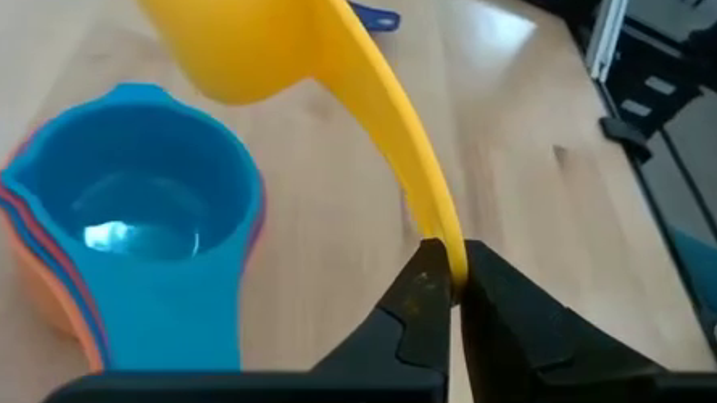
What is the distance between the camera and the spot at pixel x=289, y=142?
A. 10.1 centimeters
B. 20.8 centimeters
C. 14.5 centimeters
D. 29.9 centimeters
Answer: D
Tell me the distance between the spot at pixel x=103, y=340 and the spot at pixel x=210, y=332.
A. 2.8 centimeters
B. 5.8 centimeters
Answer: A
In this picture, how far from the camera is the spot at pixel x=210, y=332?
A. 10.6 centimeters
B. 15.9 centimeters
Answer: B
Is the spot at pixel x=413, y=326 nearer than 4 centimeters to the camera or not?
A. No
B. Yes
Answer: A
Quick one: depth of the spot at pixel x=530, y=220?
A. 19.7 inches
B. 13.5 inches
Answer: B
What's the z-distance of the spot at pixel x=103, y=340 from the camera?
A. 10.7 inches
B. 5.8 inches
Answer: B
